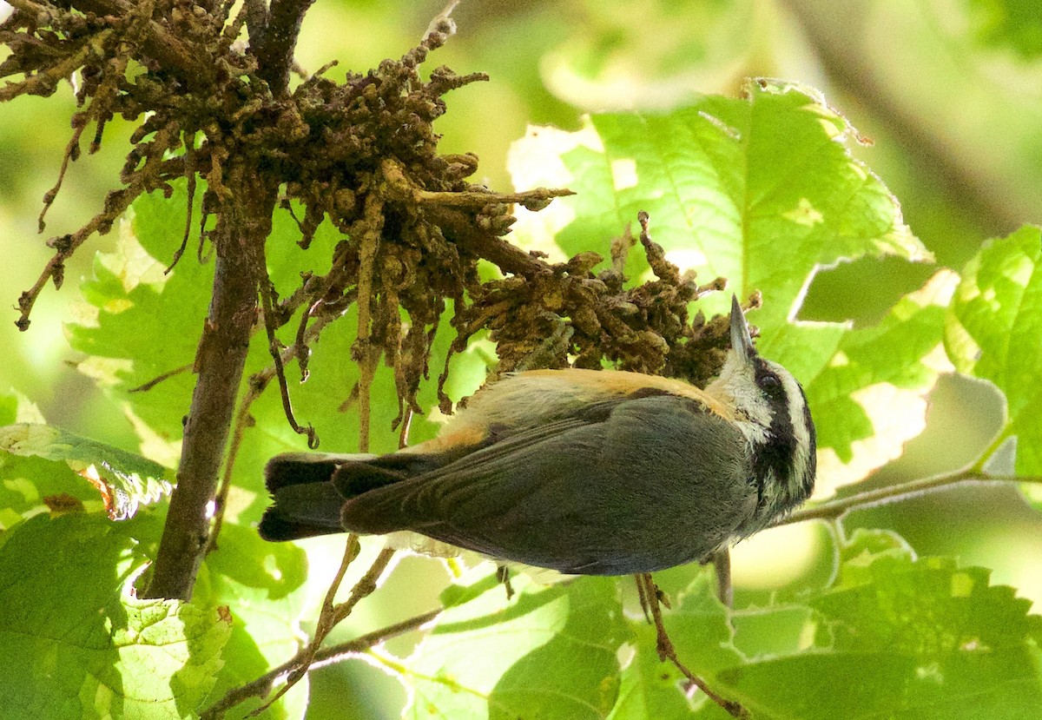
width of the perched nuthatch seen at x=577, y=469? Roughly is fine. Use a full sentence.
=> For the perched nuthatch seen at x=577, y=469, the width is 0.04 meters.
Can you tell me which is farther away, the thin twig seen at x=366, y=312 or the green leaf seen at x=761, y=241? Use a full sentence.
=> Depth comparison of the thin twig seen at x=366, y=312 and the green leaf seen at x=761, y=241: the farther is the green leaf.
